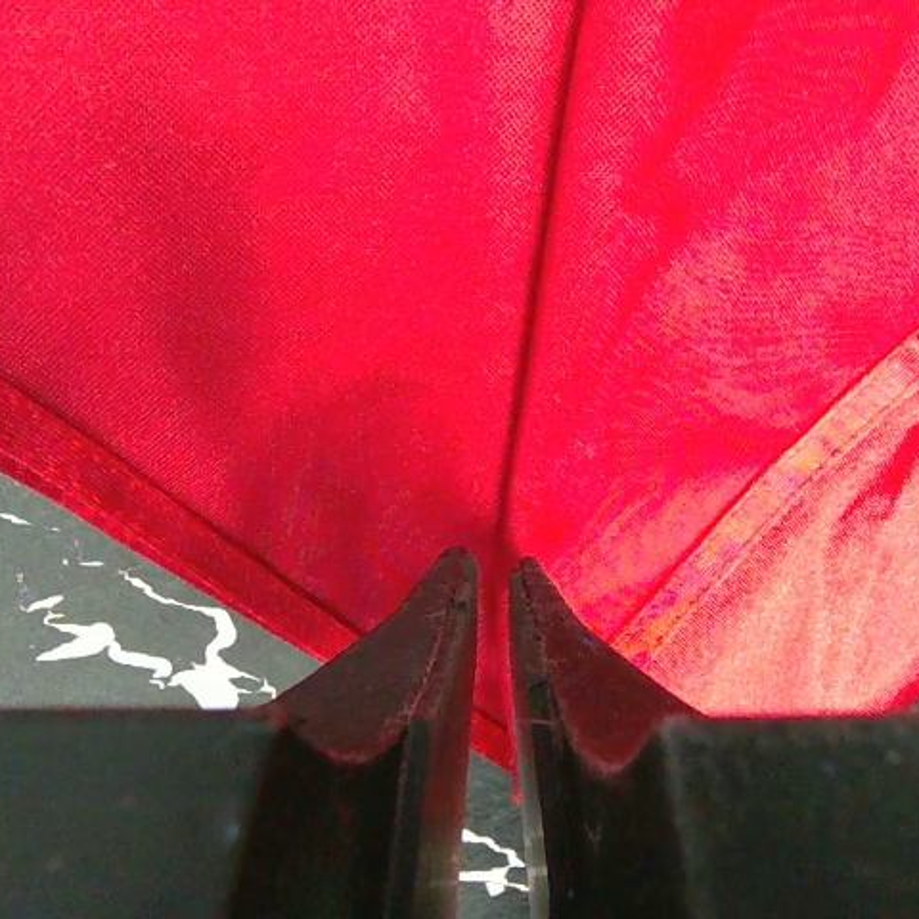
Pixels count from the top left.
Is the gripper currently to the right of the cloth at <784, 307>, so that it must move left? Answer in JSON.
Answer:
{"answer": false}
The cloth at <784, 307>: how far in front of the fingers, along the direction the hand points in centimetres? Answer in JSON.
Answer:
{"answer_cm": 2.6}
